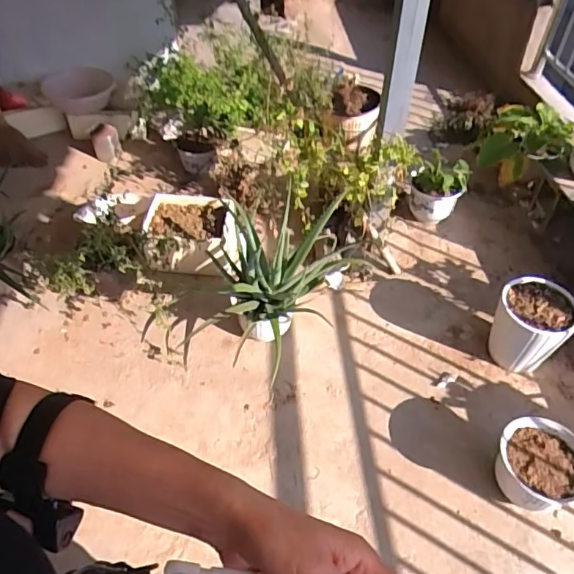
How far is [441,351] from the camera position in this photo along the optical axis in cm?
184.5

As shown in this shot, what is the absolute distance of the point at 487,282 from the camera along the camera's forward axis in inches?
83.17

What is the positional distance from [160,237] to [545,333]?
4.610ft

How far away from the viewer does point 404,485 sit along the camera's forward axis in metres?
1.510

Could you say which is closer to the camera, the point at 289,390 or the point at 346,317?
the point at 289,390

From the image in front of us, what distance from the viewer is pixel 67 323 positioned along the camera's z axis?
1982 millimetres

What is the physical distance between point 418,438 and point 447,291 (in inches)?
28.09

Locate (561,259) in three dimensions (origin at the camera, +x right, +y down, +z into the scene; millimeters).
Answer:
(1204, -123, 2197)

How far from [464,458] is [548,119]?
5.584ft

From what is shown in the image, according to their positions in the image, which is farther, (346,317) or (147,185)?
(147,185)

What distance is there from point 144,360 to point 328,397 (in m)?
0.692

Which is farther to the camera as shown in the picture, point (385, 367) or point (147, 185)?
point (147, 185)

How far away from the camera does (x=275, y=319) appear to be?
1662mm

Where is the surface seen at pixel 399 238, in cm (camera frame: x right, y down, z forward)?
(51.3, -22.1, 226.8)

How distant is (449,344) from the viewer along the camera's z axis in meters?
1.866

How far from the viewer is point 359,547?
337mm

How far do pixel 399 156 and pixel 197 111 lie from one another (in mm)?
1406

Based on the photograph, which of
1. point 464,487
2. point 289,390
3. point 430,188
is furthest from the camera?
point 430,188

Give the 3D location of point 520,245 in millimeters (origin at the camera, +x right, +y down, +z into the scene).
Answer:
(1034, -182, 2215)

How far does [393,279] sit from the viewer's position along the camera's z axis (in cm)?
215.7

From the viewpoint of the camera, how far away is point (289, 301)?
170.5 cm

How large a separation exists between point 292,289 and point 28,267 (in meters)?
1.128

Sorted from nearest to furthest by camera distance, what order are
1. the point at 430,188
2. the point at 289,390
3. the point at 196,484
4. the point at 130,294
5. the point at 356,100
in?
the point at 196,484
the point at 289,390
the point at 130,294
the point at 430,188
the point at 356,100
